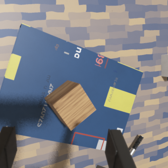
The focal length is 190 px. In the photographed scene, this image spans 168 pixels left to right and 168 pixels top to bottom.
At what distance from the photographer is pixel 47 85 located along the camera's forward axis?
0.227 m

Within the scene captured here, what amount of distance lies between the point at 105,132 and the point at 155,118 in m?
0.110

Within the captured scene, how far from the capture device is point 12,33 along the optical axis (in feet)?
0.718

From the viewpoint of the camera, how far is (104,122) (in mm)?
270

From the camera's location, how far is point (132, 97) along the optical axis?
0.936ft

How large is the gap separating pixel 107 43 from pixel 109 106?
0.299 ft

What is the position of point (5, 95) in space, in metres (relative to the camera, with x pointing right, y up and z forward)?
(-0.090, -0.013, 0.207)

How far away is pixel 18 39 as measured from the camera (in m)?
0.206

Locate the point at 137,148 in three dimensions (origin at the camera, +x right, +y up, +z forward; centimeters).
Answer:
(8.9, -10.9, 32.8)

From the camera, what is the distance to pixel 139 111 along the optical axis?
0.319 metres

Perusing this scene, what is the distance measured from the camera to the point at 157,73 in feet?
1.067

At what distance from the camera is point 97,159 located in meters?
0.296

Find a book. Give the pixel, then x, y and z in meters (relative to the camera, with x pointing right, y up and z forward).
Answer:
(48,71), at (-0.043, 0.015, 0.226)

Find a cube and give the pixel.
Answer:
[70, 104]

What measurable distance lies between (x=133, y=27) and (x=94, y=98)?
0.126m

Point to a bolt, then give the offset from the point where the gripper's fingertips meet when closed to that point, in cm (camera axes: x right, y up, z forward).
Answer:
(136, 144), offset (9.8, -6.0, 18.5)
